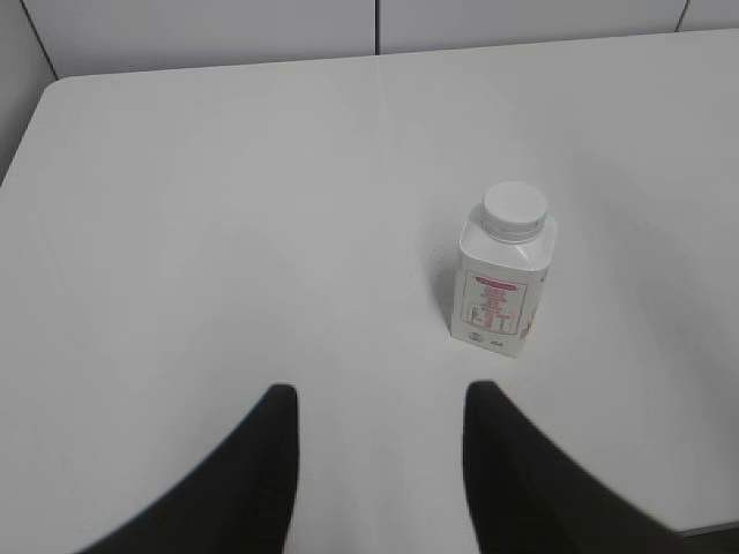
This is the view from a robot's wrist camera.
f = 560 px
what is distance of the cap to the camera I'd say 34.1 centimetres.
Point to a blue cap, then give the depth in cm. I can't find the blue cap in this picture.
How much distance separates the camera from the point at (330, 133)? 59.3 centimetres.
